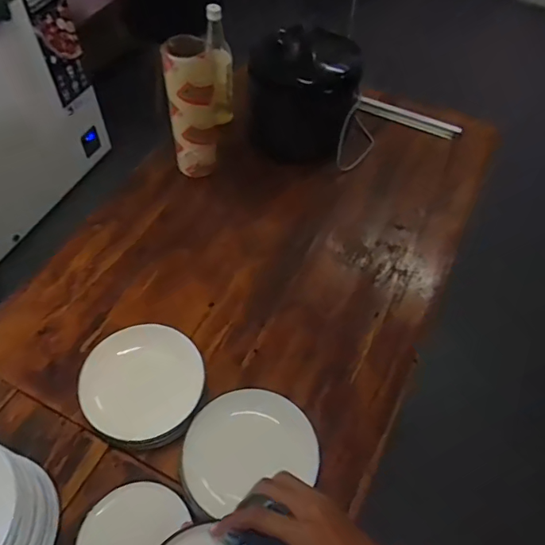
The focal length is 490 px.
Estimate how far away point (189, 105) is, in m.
1.00
